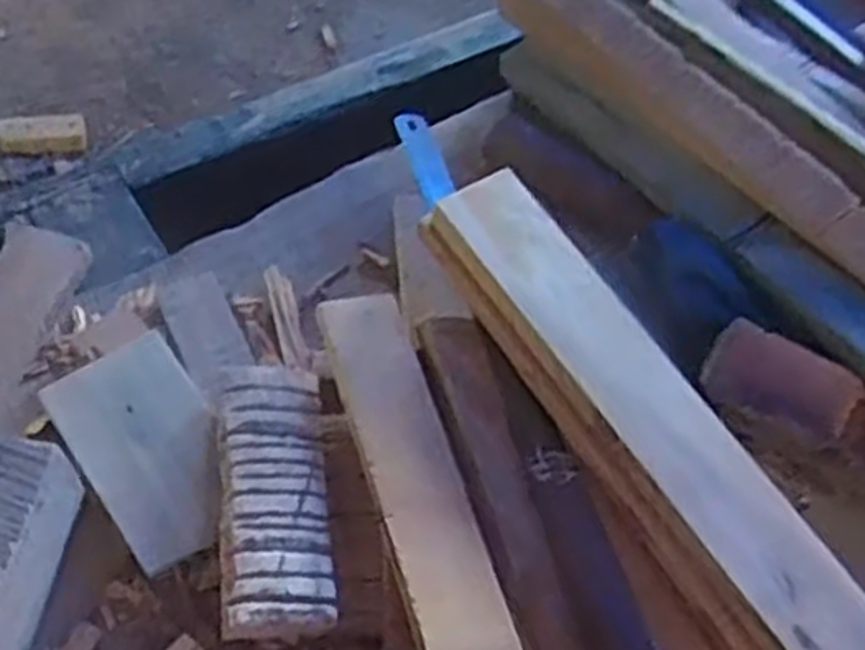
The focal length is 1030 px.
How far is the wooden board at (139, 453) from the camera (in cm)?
50.7
